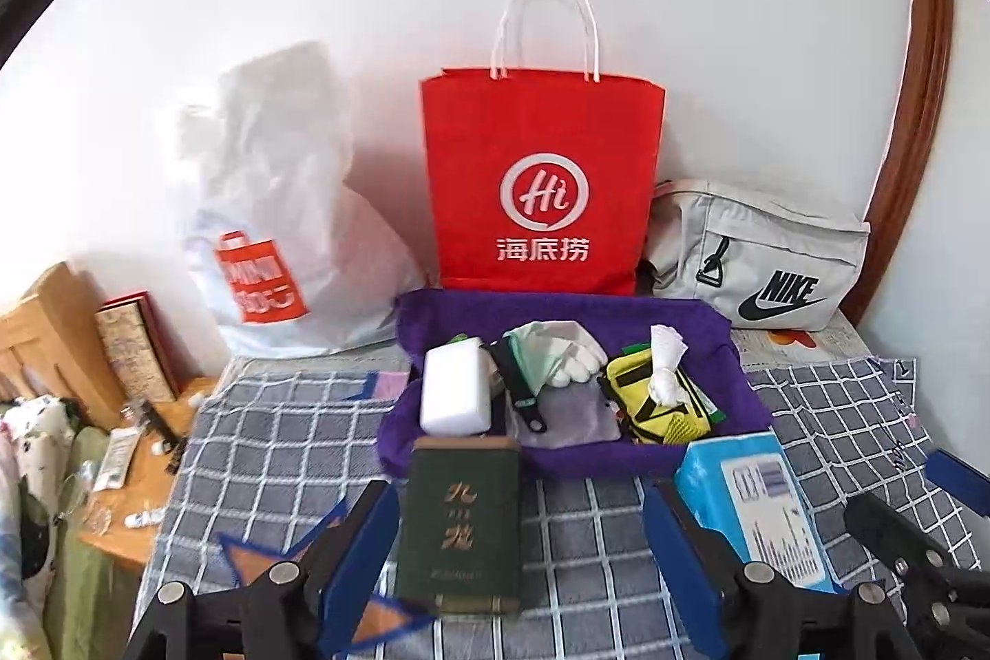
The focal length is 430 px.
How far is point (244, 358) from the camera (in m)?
0.43
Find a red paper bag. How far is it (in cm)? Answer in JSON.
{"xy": [541, 162], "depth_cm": 36.2}
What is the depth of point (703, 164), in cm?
47.6
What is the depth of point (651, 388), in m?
0.37
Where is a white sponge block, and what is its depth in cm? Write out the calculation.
Position in the image: (457, 376)
Edge pixels: (422, 387), (489, 387)
Size in pixels = 489 - 422 = 67 px
True size ~ 5.6 cm
Distance from the camera = focal length * true size / size in pixels = 430 * 5.6 / 67 = 35.9 cm
